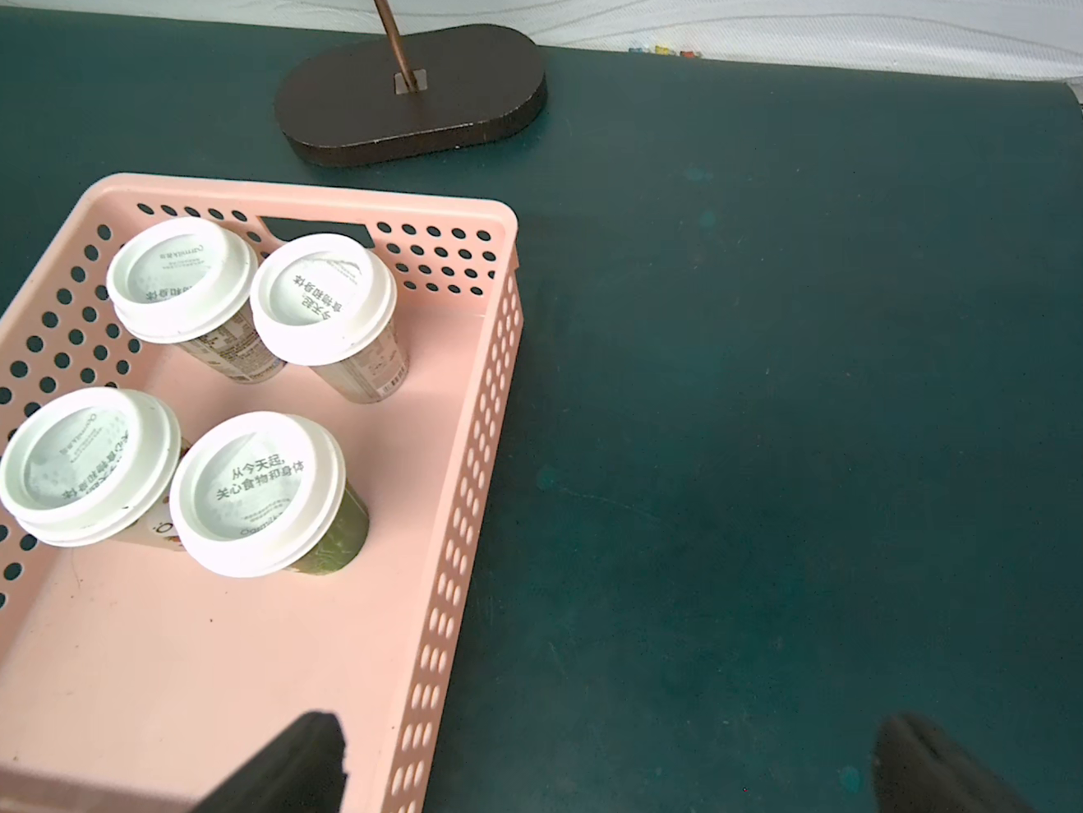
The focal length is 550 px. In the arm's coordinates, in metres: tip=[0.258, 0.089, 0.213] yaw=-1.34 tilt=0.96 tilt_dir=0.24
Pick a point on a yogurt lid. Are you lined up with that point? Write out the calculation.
Yogurt lid: pixel (85, 470)
Going straight down, the gripper lands at: (606, 751)
Error right in the image ≈ -0.248 m
Error up in the image ≈ 0.107 m
Image right, in the arm's axes = (cos(yaw), sin(yaw)) = (cos(-1.34), sin(-1.34)) = (0.229, -0.973)
Image up, in the arm's axes = (-sin(yaw), cos(yaw)) = (0.973, 0.229)
Move = error right × image right + error up × image up = -0.248 × (0.229, -0.973) + 0.107 × (0.973, 0.229) = (0.047, 0.266) m
Goal = tip + move = (0.258, 0.089) + (0.047, 0.266) = (0.305, 0.355) m
Length of the move = √(0.047² + 0.266²) = 0.270 m
Lined up (within 0.02 m)? 0.270 ≥ 0.02, so no
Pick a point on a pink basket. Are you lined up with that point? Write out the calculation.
Pink basket: pixel (36, 693)
Going straight down, the gripper lands at: (606, 751)
Error right in the image ≈ -0.296 m
Error up in the image ≈ 0.021 m
Image right, in the arm's axes = (cos(yaw), sin(yaw)) = (cos(-1.34), sin(-1.34)) = (0.229, -0.973)
Image up, in the arm's axes = (-sin(yaw), cos(yaw)) = (0.973, 0.229)
Move = error right × image right + error up × image up = -0.296 × (0.229, -0.973) + 0.021 × (0.973, 0.229) = (-0.047, 0.293) m
Goal = tip + move = (0.258, 0.089) + (-0.047, 0.293) = (0.211, 0.382) m
Length of the move = √((-0.047)² + 0.293²) = 0.297 m
Lined up (within 0.02 m)? 0.297 ≥ 0.02, so no
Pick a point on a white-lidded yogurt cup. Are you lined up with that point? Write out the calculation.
White-lidded yogurt cup: pixel (179, 278)
Going straight down, the gripper lands at: (606, 751)
Error right in the image ≈ -0.238 m
Error up in the image ≈ 0.213 m
Image right, in the arm's axes = (cos(yaw), sin(yaw)) = (cos(-1.34), sin(-1.34)) = (0.229, -0.973)
Image up, in the arm's axes = (-sin(yaw), cos(yaw)) = (0.973, 0.229)
Move = error right × image right + error up × image up = -0.238 × (0.229, -0.973) + 0.213 × (0.973, 0.229) = (0.153, 0.280) m
Goal = tip + move = (0.258, 0.089) + (0.153, 0.280) = (0.411, 0.369) m
Length of the move = √(0.153² + 0.280²) = 0.319 m
Lined up (within 0.02 m)? 0.319 ≥ 0.02, so no
